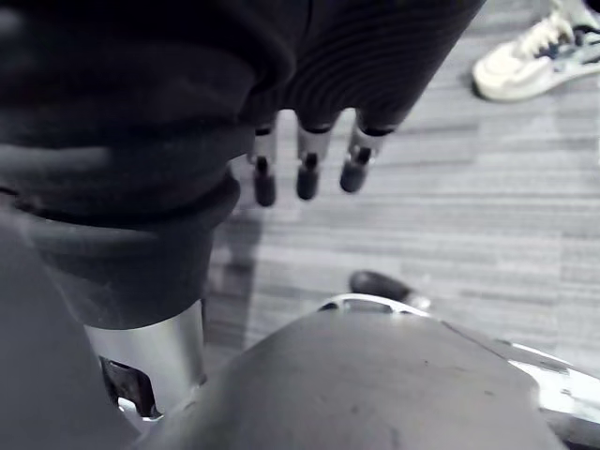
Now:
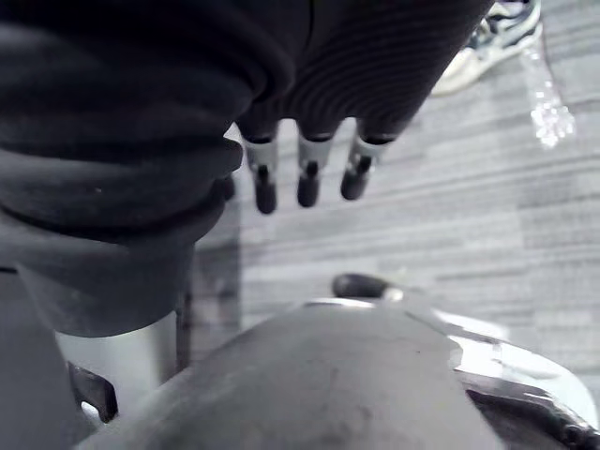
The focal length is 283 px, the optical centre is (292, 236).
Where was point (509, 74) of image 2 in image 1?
[582, 92]
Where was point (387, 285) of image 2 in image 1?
[410, 291]
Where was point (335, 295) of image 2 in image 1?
[349, 290]
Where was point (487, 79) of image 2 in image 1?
[557, 93]
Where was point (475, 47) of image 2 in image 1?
[554, 57]
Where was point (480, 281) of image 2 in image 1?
[506, 304]
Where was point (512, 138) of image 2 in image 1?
[571, 161]
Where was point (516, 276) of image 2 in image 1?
[545, 305]
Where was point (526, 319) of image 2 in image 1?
[546, 351]
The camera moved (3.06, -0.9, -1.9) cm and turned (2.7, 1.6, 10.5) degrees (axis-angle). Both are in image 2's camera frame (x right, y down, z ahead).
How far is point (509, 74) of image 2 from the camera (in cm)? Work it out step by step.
Same point in image 1: (582, 92)
Lens distortion: too large to triangulate
Depth by eye ≈ 51.3 cm
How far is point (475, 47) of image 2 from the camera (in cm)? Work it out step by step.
Same point in image 1: (554, 57)
Lens distortion: too large to triangulate
Depth by eye ≈ 48.7 cm
